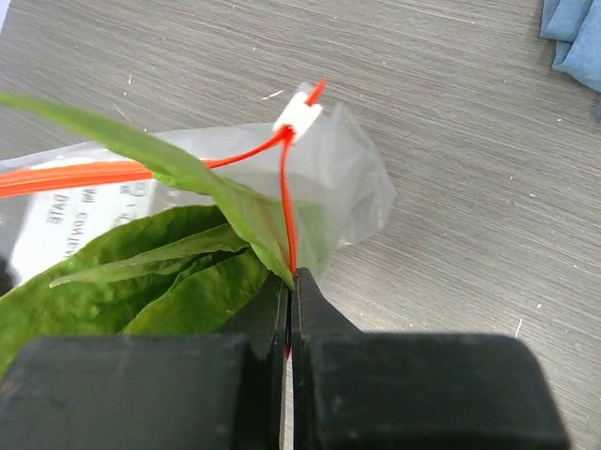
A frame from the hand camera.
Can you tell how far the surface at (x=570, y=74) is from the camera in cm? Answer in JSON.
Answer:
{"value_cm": 27.3}
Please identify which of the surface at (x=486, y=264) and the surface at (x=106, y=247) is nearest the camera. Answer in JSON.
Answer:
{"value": "surface at (x=106, y=247)"}
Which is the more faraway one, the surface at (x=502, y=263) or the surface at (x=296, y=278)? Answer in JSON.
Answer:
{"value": "surface at (x=502, y=263)"}
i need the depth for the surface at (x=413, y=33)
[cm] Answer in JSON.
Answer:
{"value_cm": 33.4}
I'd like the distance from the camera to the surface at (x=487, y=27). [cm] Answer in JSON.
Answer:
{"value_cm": 31.5}
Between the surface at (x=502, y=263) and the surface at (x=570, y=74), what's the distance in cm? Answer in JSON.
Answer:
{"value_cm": 15.3}
